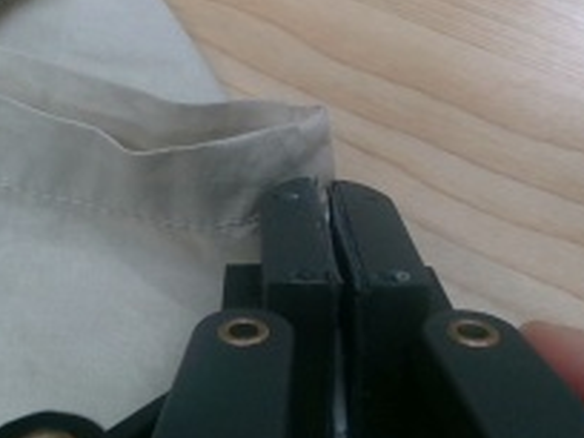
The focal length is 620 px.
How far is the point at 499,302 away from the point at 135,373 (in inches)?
2.64

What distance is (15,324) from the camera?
9.3 centimetres

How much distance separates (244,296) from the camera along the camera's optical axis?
84 millimetres

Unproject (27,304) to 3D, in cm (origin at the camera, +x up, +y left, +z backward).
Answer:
(-1.3, 4.1, -9.5)

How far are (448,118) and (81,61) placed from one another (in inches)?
3.12

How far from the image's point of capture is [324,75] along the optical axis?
0.461ft

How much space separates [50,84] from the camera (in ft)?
0.381

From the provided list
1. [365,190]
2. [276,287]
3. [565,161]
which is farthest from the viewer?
[565,161]

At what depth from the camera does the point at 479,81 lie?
14.1 centimetres

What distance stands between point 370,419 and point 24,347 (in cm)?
5.2

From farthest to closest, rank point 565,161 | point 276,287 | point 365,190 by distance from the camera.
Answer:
point 565,161, point 365,190, point 276,287

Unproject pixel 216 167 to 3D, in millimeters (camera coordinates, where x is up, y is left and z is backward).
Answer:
(9, 13, -108)

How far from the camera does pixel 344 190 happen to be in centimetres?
9.8

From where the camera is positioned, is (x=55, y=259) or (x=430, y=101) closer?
(x=55, y=259)

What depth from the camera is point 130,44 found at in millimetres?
131

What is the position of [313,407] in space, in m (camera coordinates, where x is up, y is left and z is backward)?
(-0.023, -0.003, -0.078)

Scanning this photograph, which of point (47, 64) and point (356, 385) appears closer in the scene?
point (356, 385)

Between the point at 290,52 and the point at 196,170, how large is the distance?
1.93 inches

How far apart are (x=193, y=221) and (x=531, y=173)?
0.071 metres

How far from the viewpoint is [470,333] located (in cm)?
7.2

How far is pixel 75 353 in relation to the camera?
9.2 cm

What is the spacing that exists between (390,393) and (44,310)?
5.3 centimetres
